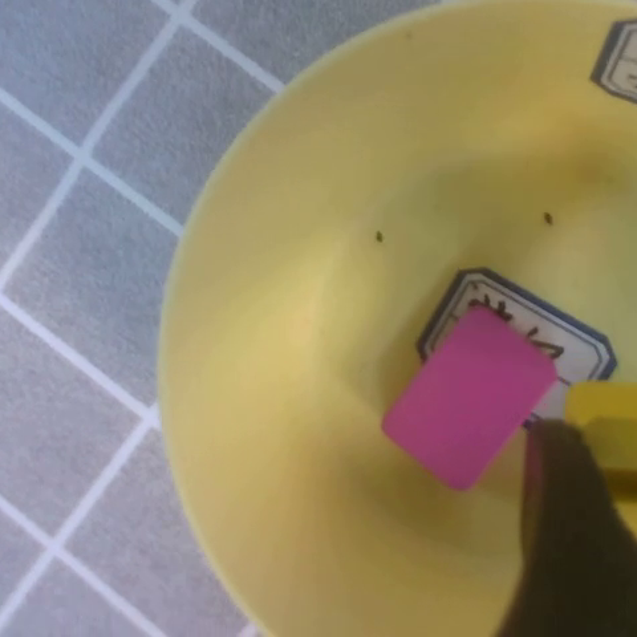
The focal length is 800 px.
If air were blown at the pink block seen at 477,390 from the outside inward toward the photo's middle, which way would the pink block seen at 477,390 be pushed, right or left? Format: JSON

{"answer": "left"}

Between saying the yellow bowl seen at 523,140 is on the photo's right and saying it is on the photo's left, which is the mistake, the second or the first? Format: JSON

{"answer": "the second"}

